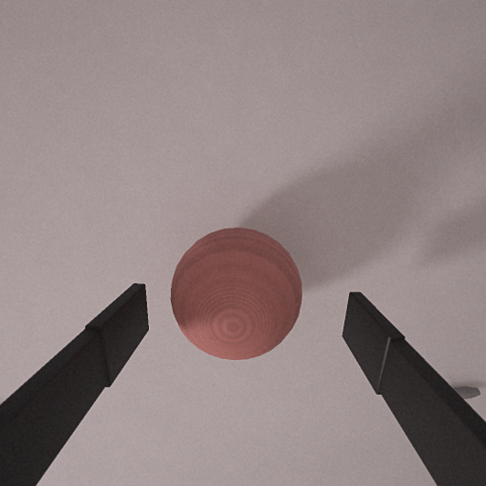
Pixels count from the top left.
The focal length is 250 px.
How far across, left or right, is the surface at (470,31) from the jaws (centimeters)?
right 11.2
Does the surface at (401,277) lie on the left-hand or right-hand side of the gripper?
right
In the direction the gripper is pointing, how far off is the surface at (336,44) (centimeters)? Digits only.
3.7
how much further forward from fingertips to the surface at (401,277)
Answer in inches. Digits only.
1.5
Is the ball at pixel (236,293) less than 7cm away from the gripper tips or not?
yep
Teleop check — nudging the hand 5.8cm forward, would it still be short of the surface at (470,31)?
nope
